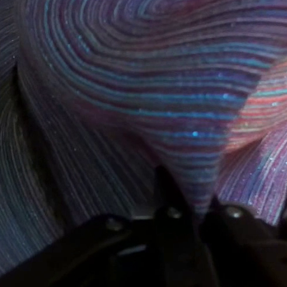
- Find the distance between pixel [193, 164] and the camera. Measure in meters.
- Looks like 0.138 meters.
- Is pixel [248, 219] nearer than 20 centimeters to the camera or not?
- yes
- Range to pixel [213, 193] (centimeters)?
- Looks like 14.0 centimeters.
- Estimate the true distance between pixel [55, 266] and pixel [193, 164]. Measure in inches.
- Looks like 2.2 inches.
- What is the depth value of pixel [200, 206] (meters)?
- Looks like 0.137 meters.
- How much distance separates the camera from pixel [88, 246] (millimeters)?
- Around 109 millimeters.
